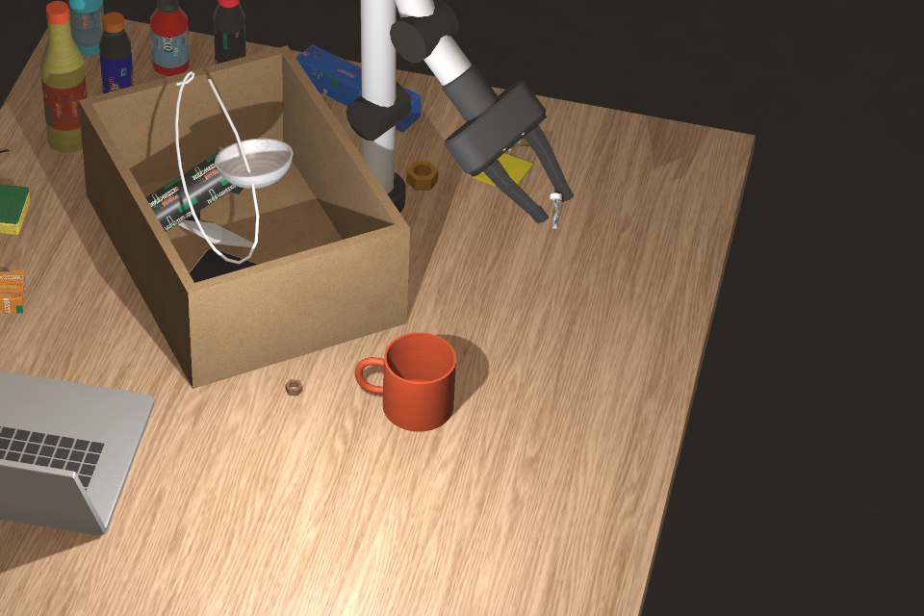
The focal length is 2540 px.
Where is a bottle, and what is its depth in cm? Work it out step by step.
Pixel: (62, 82)
Opposite edges: (41, 78), (85, 74)
Apparent size = sqrt((85 - 41)**2 + (78 - 74)**2) = 44 px
Physical size ~ 6.0 cm
Distance from the camera = focal length * physical size / apparent size = 2540 * 6.0 / 44 = 346.4 cm
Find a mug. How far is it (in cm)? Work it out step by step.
Pixel: (415, 381)
Opposite edges: (391, 342), (442, 424)
Apparent size = sqrt((442 - 391)**2 + (424 - 342)**2) = 97 px
Physical size ~ 12.1 cm
Distance from the camera = focal length * physical size / apparent size = 2540 * 12.1 / 97 = 316.8 cm
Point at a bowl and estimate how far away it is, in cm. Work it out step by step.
Pixel: (259, 160)
Opposite edges: (215, 163), (290, 163)
Apparent size = 290 - 215 = 75 px
Physical size ~ 9.8 cm
Distance from the camera = focal length * physical size / apparent size = 2540 * 9.8 / 75 = 331.9 cm
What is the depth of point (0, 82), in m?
4.707
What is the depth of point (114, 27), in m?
3.542
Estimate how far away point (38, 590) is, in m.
2.996
